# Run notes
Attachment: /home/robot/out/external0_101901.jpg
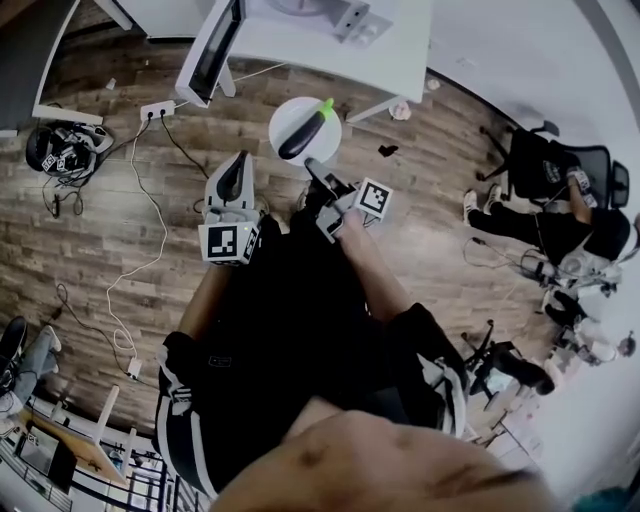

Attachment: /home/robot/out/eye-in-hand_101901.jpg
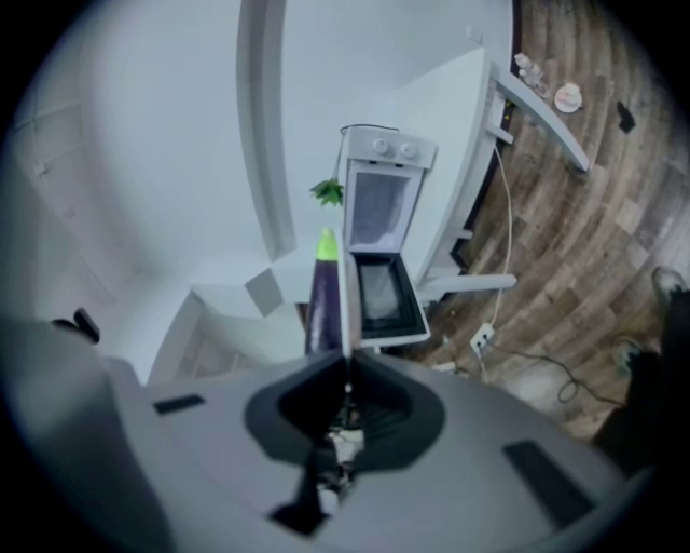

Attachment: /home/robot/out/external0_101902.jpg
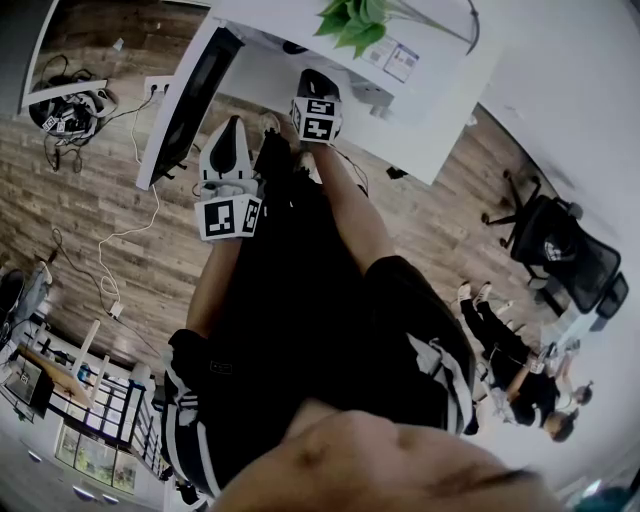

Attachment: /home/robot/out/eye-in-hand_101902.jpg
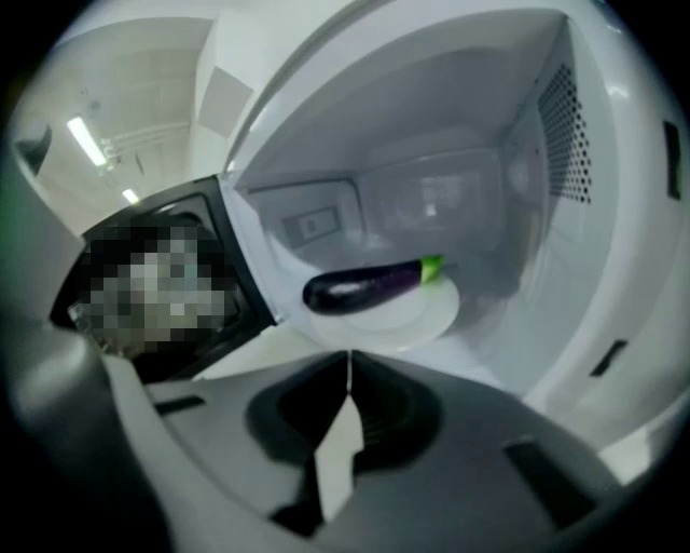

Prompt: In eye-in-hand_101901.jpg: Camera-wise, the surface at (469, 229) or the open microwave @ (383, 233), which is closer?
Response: the open microwave @ (383, 233)

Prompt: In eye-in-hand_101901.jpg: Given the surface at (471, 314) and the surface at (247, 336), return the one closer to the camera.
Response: the surface at (471, 314)

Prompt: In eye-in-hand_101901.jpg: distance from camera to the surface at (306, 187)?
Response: about 842 mm

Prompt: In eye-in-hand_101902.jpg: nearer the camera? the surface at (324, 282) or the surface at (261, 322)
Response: the surface at (324, 282)

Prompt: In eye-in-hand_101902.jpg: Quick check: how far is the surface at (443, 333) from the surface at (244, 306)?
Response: about 245 mm

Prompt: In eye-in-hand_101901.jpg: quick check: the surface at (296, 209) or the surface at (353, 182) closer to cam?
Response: the surface at (353, 182)

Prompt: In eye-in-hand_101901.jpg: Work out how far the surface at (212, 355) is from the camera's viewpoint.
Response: about 2196 mm

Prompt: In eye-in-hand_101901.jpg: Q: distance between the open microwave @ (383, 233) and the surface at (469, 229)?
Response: about 830 mm

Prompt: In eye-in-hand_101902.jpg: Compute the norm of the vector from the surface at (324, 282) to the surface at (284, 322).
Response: about 135 mm

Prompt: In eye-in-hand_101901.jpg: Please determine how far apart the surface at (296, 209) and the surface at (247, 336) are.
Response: about 1939 mm

